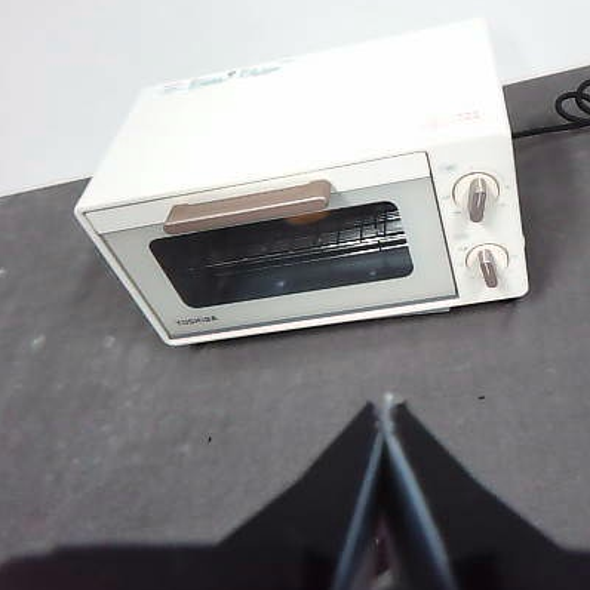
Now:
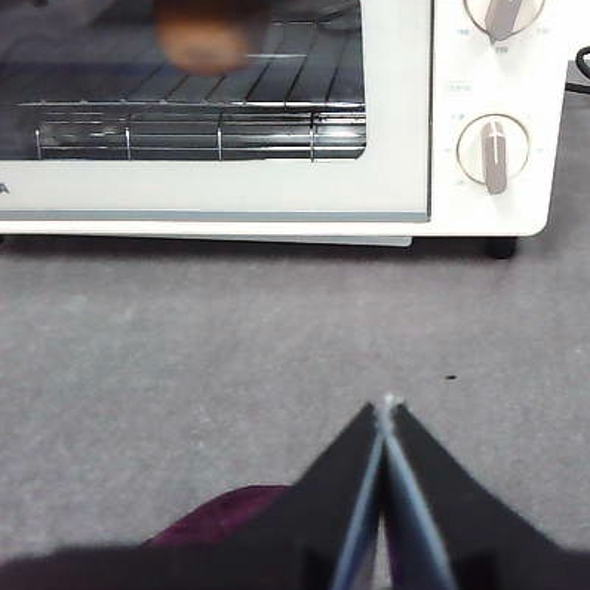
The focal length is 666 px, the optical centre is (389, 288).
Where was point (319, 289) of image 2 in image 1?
[400, 345]
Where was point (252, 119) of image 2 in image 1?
[346, 265]
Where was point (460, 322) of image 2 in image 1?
[484, 358]
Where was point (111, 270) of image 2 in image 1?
[278, 348]
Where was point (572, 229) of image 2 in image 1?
[554, 269]
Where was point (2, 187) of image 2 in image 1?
[213, 318]
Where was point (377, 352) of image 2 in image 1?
[439, 386]
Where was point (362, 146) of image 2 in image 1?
[411, 267]
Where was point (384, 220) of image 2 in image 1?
[431, 300]
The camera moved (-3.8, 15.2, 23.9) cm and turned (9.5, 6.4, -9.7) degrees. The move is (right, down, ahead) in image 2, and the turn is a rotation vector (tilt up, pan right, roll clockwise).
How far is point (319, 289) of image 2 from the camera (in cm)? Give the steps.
Same point in image 1: (400, 345)
Lens distortion: small
Without the rotation = (400, 345) rotated by (-9.5, -6.4, 9.7) degrees = (305, 454)
Disparity in y = 454 - 289 = 165 px
Pixels from centre = 454 - 288 = 166 px
Depth = (focal length × move down - pixels from centre × move ahead) / disparity = (666 × 15.2 - 166 × 23.9) / 165 = (10123.2 - 3967.4) / 165 = 6155.8 / 165 = 37.3 cm
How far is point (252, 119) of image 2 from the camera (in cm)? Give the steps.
Same point in image 1: (346, 265)
Lens distortion: small
Without the rotation = (346, 265) rotated by (-9.5, -6.4, 9.7) degrees = (265, 362)
Disparity in y = 362 - 119 = 243 px
Pixels from centre = 362 - 288 = 74 px
Depth = (focal length × move down - pixels from centre × move ahead) / disparity = (666 × 15.2 - 74 × 23.9) / 243 = (10123.2 - 1768.6) / 243 = 8354.6 / 243 = 34.4 cm
